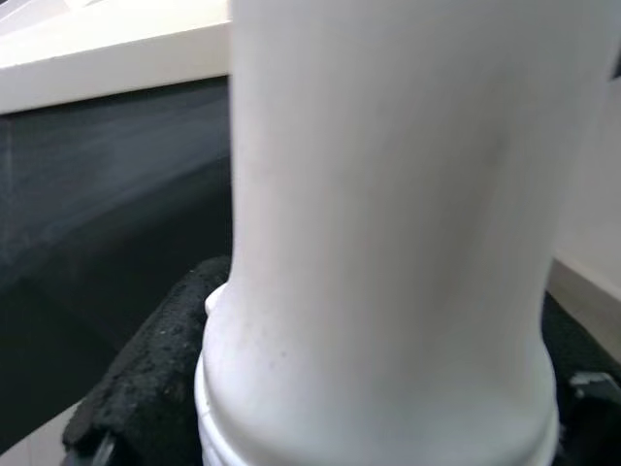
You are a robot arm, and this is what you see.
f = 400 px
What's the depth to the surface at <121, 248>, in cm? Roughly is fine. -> 21 cm.
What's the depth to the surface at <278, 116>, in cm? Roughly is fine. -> 6 cm.
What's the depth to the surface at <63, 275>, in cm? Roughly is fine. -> 20 cm.
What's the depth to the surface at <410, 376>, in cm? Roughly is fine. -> 6 cm.
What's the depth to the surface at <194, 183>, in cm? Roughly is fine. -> 22 cm.
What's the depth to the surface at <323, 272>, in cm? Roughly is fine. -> 6 cm.
